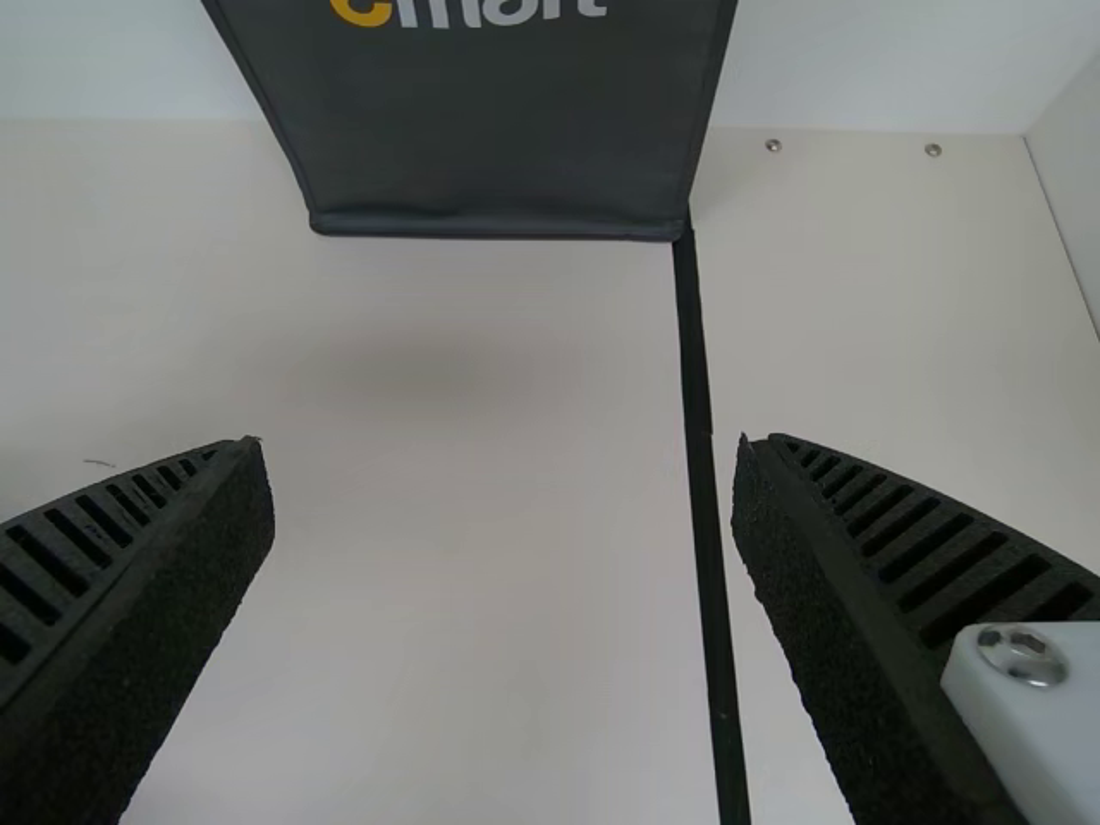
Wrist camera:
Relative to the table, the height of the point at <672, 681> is 0 mm.
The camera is 433 mm above the table.
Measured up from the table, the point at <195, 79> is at 40 mm.
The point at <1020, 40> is 87 mm above the table.
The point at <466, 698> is 0 mm above the table.
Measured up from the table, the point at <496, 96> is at 128 mm.
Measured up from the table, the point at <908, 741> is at 364 mm.
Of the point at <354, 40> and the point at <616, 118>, the point at <616, 118> is lower.
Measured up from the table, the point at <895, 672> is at 362 mm.
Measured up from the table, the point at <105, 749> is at 355 mm.
